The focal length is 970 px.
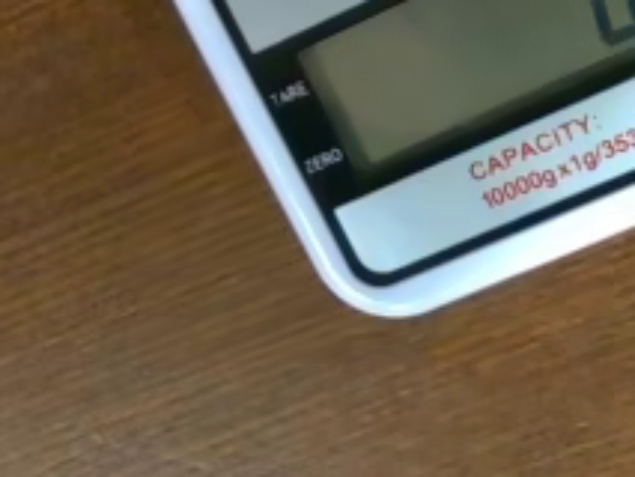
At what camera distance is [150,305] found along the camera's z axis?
0.178 m

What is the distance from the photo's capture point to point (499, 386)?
164 millimetres

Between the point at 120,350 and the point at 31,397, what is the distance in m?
0.020

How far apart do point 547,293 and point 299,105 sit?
0.051m

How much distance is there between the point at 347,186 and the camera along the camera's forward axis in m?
0.147

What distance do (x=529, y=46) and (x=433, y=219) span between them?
0.029 m

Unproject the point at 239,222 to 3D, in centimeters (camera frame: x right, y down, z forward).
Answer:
(-1.2, -0.2, 17.1)

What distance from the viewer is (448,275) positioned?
0.147 m

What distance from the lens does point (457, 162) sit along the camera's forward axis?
0.143 meters

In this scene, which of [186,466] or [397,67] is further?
[186,466]

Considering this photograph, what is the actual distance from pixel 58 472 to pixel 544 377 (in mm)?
92

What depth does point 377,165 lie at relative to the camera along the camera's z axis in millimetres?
146

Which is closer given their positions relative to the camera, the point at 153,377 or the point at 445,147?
the point at 445,147

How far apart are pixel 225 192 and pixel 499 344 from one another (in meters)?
0.053

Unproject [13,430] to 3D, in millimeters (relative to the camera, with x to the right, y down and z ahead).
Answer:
(-54, 36, 189)

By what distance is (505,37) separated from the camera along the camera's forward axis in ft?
0.450

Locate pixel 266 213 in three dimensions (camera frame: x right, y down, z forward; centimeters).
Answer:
(-0.8, -0.4, 17.0)

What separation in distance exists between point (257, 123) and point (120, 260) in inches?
1.74

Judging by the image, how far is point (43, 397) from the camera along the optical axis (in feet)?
0.611

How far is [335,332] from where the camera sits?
17.0cm
